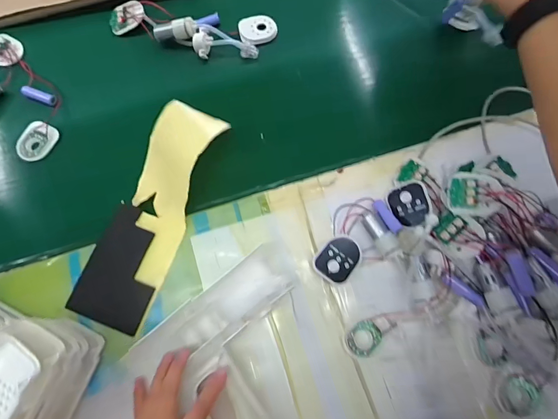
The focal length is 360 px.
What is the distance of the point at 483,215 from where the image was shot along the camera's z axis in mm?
415

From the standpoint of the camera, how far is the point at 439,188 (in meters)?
0.450

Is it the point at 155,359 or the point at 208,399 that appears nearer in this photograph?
the point at 208,399

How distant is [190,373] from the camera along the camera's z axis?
39.1 cm

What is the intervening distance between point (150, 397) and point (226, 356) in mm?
86

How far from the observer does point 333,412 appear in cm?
39.6

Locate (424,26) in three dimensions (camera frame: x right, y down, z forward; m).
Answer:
(0.231, -0.292, 0.575)

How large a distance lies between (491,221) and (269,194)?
0.881 ft

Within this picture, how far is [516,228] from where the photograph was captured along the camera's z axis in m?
0.405

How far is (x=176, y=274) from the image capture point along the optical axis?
17.51 inches

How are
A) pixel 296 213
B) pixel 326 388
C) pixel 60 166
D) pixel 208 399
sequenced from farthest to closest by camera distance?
1. pixel 60 166
2. pixel 296 213
3. pixel 326 388
4. pixel 208 399

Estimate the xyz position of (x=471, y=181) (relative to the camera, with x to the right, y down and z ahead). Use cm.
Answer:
(22.2, -3.2, 41.7)

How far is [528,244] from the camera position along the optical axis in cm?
39.7

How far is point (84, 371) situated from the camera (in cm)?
39.1

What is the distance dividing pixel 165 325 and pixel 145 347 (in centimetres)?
3.3

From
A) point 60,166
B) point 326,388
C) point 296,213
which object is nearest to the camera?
point 326,388

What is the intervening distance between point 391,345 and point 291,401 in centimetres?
12.9

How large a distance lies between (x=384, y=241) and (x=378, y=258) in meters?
0.025

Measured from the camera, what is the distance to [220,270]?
441mm

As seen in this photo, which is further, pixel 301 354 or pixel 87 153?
pixel 87 153

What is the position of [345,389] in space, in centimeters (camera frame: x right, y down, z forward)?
(7.5, 20.2, 40.5)

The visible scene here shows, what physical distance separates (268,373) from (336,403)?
81mm
